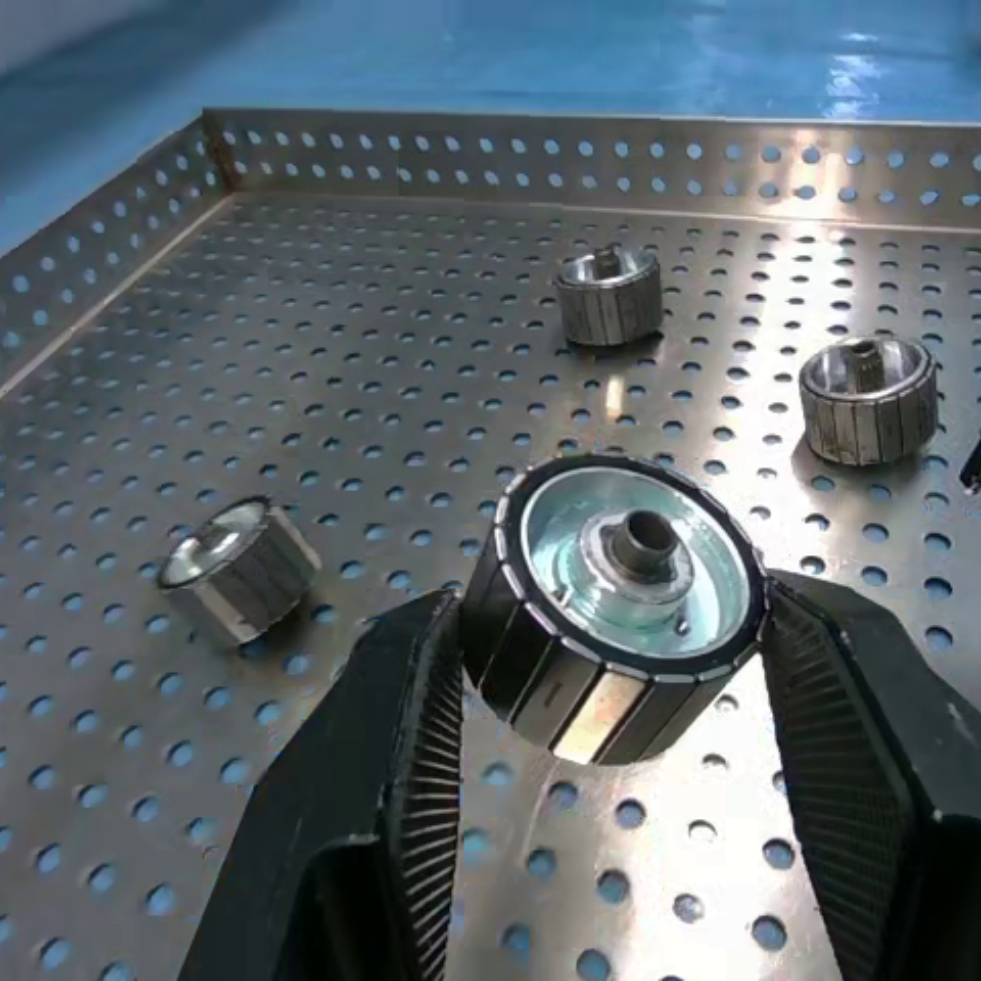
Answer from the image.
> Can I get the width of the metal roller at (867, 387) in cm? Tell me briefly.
The metal roller at (867, 387) measures 3.6 cm across.
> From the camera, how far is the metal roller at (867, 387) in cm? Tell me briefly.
From the viewpoint of this photo, the metal roller at (867, 387) is 22.6 cm away.
